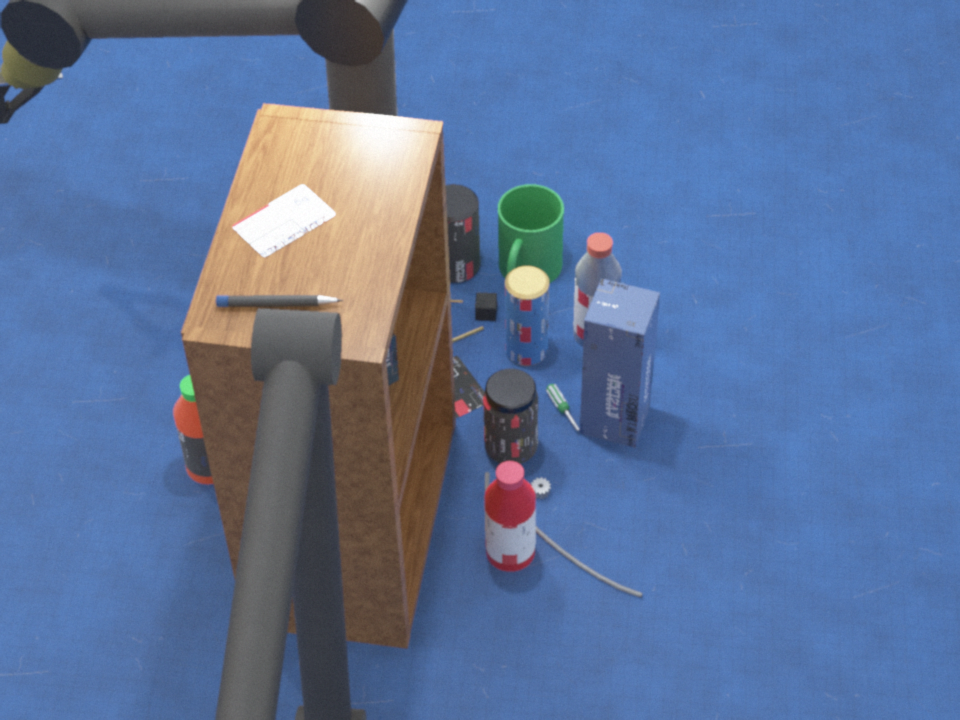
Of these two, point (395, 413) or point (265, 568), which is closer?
point (265, 568)

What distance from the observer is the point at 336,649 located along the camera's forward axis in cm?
173.9

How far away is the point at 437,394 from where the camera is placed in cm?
219.5

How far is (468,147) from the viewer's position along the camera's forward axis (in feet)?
8.420

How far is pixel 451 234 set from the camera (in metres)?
2.332

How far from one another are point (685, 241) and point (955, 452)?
459mm

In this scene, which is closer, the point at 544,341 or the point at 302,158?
the point at 302,158

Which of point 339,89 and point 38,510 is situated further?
point 38,510

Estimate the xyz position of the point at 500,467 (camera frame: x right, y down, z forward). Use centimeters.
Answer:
(2.2, 11.7, 202.9)

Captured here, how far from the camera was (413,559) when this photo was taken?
2.119m

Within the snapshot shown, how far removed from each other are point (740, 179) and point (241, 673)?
131.5 centimetres

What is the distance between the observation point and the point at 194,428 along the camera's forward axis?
6.980 ft

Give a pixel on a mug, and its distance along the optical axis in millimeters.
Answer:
(530,230), 2320 millimeters

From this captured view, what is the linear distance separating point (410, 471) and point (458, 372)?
0.173 meters

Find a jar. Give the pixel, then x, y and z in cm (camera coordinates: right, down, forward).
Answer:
(510, 416), at (3.5, 6.5, 214.4)

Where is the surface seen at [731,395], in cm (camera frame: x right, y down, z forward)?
(30.9, 4.4, 228.3)

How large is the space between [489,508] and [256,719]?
0.673 metres

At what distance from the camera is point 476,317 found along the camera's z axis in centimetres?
236.0

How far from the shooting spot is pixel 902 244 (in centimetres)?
243.8
